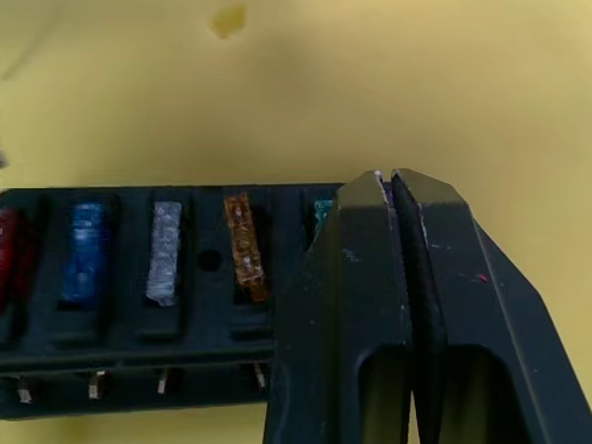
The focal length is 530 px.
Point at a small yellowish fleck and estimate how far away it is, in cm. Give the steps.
Pixel: (229, 21)
Opposite edges: (212, 30), (245, 13)
Size in pixels = √((245 − 212)² + (30 − 13)²) = 37 px
True size ≈ 1.2 cm
Distance from the camera = focal length × true size / size in pixels = 530 × 1.2 / 37 = 17.2 cm
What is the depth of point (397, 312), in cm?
6.1
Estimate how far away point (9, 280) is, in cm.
9.9
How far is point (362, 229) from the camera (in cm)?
7.1
